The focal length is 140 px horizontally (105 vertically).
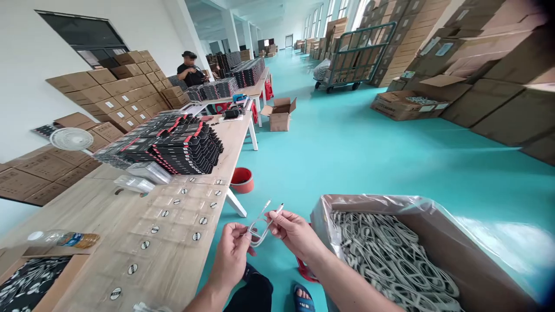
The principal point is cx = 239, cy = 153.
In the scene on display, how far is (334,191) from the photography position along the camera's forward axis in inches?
53.73

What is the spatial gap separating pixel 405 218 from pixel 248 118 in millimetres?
1311

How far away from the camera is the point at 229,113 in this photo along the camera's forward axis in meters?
1.50

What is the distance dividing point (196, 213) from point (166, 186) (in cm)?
32.6

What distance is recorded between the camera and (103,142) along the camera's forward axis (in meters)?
2.26

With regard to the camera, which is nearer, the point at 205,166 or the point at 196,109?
the point at 205,166

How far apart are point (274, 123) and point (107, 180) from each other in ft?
6.99

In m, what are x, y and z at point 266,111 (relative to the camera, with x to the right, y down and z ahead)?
(0.433, -0.890, 2.213)

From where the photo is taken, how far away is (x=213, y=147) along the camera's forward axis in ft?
2.92

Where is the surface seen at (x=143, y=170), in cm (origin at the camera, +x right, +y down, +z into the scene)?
(-53.4, 12.4, 77.0)

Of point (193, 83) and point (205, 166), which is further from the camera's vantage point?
point (193, 83)

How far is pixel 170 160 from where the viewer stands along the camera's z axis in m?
0.80

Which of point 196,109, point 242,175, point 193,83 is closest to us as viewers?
point 242,175

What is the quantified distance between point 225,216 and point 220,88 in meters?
2.19

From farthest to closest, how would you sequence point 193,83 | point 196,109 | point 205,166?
point 193,83
point 196,109
point 205,166

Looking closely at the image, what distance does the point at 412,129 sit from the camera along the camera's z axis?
1.88 metres

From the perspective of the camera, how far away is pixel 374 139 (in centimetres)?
183.9

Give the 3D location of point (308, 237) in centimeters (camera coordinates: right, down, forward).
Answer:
(13.6, 21.7, 27.0)

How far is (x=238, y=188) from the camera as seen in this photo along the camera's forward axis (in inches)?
57.53

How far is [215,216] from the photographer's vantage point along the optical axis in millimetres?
642

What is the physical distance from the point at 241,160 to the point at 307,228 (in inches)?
62.20

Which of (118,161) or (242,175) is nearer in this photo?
(118,161)

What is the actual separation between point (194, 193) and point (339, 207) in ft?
2.18
